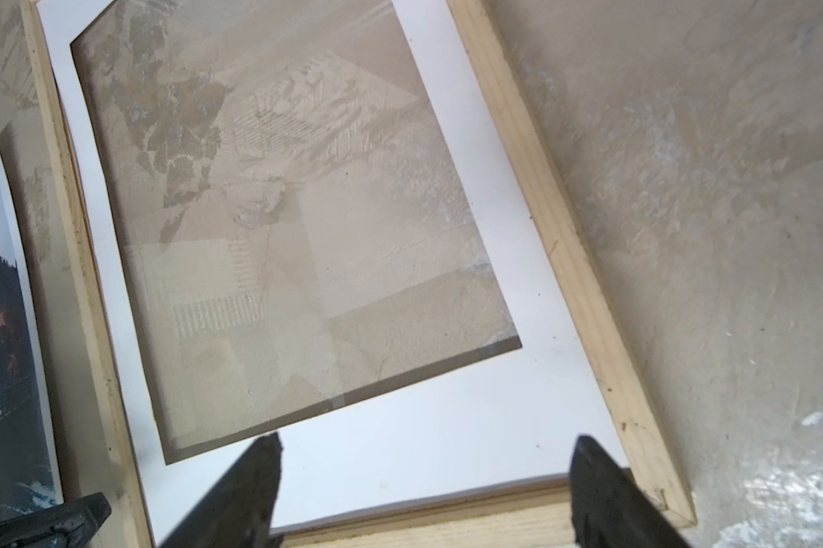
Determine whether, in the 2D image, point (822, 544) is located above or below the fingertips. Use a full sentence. Point (822, 544) appears below the fingertips in the 2D image.
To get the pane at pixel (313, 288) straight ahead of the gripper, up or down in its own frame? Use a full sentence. In the gripper frame, pointing straight at the pane at pixel (313, 288) requires the gripper to move down.
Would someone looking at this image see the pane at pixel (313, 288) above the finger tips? Yes.
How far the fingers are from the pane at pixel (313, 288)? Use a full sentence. The pane at pixel (313, 288) sits 162 mm from the gripper's fingertips.
